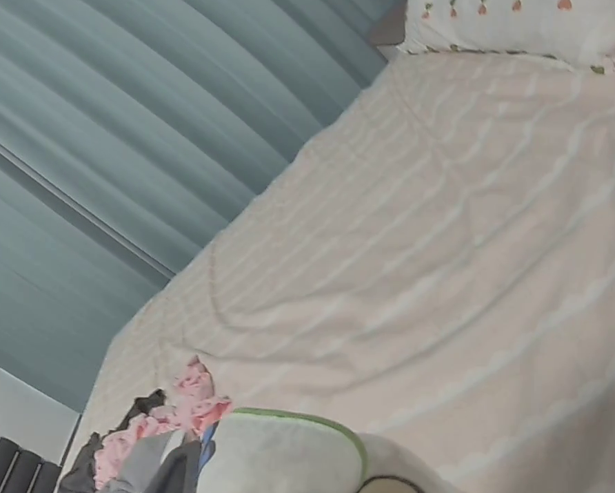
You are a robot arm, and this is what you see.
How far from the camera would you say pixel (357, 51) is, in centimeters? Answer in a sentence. Its depth is about 132cm.
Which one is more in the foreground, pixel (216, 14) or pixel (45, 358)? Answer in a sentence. That would be pixel (216, 14).
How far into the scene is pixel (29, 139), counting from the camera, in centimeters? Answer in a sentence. I'd estimate 118cm.
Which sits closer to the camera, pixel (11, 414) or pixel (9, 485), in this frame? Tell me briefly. Pixel (9, 485), it seems.
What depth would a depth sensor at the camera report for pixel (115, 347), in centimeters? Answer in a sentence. The camera is 130cm from pixel (115, 347).
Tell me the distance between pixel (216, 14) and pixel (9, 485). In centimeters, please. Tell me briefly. About 285cm apart.
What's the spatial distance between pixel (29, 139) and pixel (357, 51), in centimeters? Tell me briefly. Somewhere around 140cm.
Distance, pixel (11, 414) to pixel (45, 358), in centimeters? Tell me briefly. Around 54cm, point to point.
